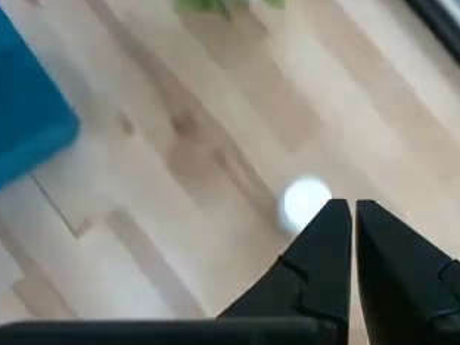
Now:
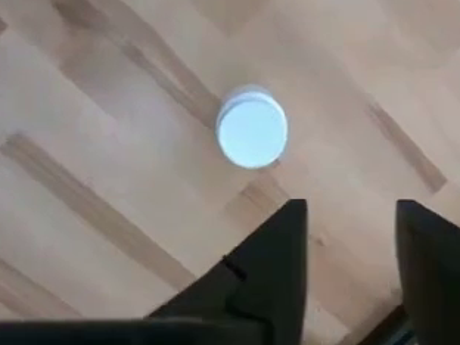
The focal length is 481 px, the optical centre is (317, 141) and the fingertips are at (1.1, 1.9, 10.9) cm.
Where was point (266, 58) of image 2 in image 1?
[316, 171]
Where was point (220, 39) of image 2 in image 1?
[284, 154]
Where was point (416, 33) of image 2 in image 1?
[427, 162]
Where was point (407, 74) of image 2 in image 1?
[421, 192]
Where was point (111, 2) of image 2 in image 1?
[211, 122]
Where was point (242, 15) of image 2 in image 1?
[301, 139]
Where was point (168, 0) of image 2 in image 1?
[251, 125]
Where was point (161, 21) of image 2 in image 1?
[243, 138]
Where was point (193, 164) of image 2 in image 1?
[249, 247]
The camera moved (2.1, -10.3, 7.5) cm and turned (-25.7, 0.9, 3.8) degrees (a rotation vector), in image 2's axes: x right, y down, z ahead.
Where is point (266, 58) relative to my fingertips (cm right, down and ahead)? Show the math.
In image 1: (316, 171)
Lens distortion: small
Corrected for the turn = (316, 171) rotated by (25.7, -0.9, -3.8) degrees = (302, -54)
Disparity in y = -54 − 58 = -112 px
Pixels from centre = -54 − 141 = -195 px
Depth = (focal length × move down − pixels from centre × move ahead) ÷ disparity = (481 × (-10.3) − (-195) × 7.5) ÷ (-112) = (-4954.3 − (-1462.5)) ÷ (-112) = -3491.8 ÷ (-112) = 31.2 cm
Right of the camera = (x − centre x) × depth ÷ focal length = (266 − 317) × 31.2 ÷ 481 = -3.3 cm
Down from the camera = (y − centre y) × depth ÷ focal length = (58 − 141) × 31.2 ÷ 481 = -5.4 cm
Offset = (right, down, depth) − fingertips = (-3.3, -5.4, 31.2) − (1.1, 1.9, 10.9) = (-4.4, -7.3, 20.3) cm
Between the fingers? no
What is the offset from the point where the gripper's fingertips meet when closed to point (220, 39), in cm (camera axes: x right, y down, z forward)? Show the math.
In image 1: (284, 154)
Lens distortion: small
Corrected for the turn = (284, 154) rotated by (25.7, -0.9, -3.8) degrees = (266, -72)
Disparity in y = -72 − 39 = -111 px
Pixels from centre = -72 − 141 = -213 px
Depth = (focal length × move down − pixels from centre × move ahead) ÷ disparity = (481 × (-10.3) − (-213) × 7.5) ÷ (-111) = (-4954.3 − (-1597.5)) ÷ (-111) = -3356.8 ÷ (-111) = 30.2 cm
Right of the camera = (x − centre x) × depth ÷ focal length = (220 − 317) × 30.2 ÷ 481 = -6.1 cm
Down from the camera = (y − centre y) × depth ÷ focal length = (39 − 141) × 30.2 ÷ 481 = -6.4 cm
Offset = (right, down, depth) − fingertips = (-6.1, -6.4, 30.2) − (1.1, 1.9, 10.9) = (-7.2, -8.3, 19.3) cm
Between the fingers? no
